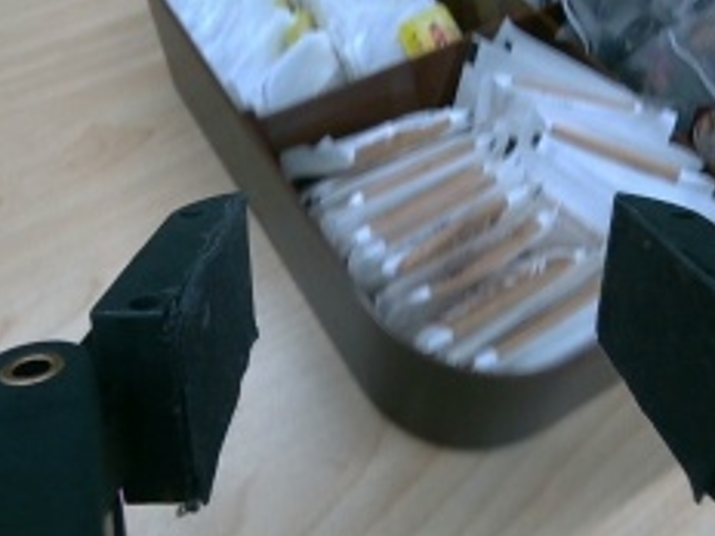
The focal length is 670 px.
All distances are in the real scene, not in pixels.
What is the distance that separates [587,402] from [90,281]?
0.601 feet

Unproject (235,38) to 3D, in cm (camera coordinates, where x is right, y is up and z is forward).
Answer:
(-4.8, 9.2, 26.8)

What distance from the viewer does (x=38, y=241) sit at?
0.263 meters

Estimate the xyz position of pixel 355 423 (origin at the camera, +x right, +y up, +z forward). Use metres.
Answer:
(0.000, -0.051, 0.220)

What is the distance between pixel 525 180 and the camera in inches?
8.35

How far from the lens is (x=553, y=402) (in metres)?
0.194

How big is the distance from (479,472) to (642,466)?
53 mm

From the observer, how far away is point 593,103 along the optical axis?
0.227 m

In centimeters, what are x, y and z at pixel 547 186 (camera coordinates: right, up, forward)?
(6.1, 2.6, 21.1)

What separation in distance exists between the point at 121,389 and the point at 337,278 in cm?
11.9

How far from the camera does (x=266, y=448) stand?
216mm

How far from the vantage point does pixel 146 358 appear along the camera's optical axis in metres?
0.076

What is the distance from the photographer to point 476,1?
0.285m

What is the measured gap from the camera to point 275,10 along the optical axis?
0.284 m

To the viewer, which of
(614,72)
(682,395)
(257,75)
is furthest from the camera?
(257,75)

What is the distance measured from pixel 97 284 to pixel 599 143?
18.6cm

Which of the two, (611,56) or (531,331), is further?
(611,56)

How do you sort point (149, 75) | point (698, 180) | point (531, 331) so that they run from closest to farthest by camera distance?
point (531, 331), point (698, 180), point (149, 75)

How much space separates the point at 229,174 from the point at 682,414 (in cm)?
22.0

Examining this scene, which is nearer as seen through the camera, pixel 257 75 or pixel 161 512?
pixel 161 512

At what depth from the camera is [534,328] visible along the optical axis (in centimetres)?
18.6

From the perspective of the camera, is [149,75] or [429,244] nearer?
[429,244]

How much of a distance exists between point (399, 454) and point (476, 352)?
0.052m
